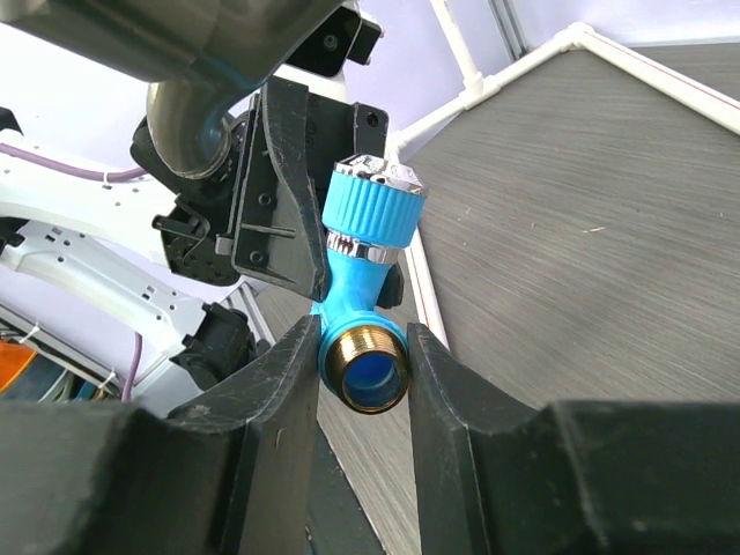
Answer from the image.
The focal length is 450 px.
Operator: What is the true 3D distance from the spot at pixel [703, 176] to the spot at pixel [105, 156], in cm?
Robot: 77.4
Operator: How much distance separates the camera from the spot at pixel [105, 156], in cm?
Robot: 67.3
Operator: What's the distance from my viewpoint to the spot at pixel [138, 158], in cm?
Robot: 31.9
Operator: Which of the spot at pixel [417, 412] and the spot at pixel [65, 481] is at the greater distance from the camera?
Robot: spot at pixel [417, 412]
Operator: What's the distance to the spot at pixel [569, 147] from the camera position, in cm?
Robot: 60.8
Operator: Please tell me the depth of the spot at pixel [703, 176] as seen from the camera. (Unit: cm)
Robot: 46.0
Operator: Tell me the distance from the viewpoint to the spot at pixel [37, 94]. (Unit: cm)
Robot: 61.0
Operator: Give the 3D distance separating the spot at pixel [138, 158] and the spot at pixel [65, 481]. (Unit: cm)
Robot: 33.8
